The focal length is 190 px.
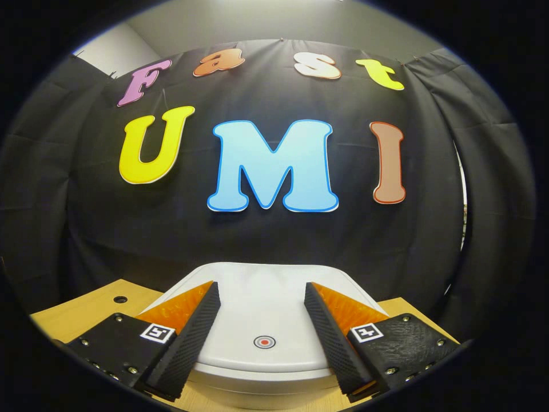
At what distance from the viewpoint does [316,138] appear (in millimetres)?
454

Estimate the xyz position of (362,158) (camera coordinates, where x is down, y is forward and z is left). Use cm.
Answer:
(-15.6, 46.7, -25.4)

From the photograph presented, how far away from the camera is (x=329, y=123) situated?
46.4 cm

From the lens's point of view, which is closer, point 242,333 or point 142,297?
point 242,333

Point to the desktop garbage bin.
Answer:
(261, 380)

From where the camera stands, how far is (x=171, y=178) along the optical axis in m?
0.46

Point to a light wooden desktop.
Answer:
(83, 312)

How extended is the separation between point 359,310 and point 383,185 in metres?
0.49

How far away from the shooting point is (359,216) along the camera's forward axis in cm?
48.2

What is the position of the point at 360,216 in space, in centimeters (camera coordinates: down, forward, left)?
(3.1, 48.2, -24.7)

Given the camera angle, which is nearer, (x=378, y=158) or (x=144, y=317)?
(x=144, y=317)

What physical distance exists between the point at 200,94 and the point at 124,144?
337 mm

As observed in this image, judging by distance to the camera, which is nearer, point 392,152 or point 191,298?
point 191,298

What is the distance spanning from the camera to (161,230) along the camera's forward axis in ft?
1.54

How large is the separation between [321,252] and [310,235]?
66mm

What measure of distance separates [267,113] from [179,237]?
1.576 feet

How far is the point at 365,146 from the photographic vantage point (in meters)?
0.47

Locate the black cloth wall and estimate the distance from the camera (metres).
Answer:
(266, 251), 0.472 metres

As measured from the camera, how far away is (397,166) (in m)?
0.48

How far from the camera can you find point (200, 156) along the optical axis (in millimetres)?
464
